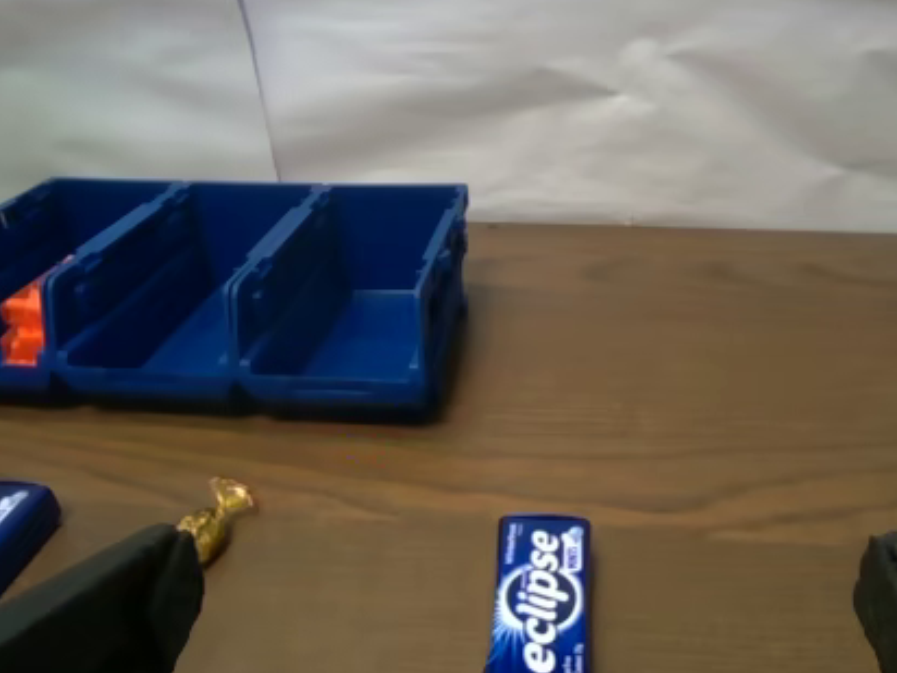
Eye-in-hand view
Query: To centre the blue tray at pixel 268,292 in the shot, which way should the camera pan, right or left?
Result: Left.
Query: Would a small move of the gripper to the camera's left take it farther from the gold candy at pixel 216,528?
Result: No.
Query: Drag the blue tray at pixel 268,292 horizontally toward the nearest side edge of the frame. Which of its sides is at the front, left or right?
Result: Left.
